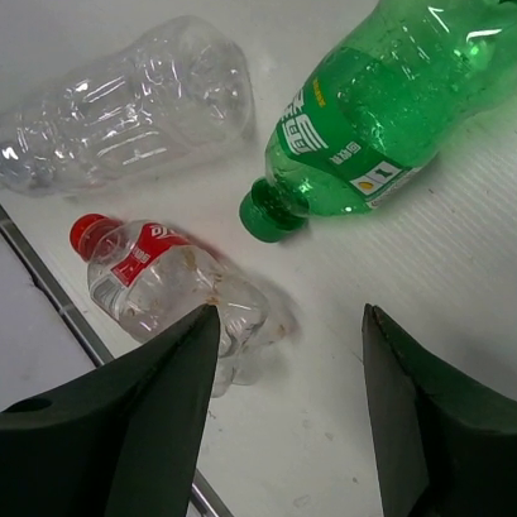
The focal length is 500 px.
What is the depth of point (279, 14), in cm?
25.4
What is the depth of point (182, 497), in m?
0.11
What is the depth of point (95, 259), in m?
0.29
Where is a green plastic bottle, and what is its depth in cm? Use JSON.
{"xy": [455, 36], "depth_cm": 15.8}
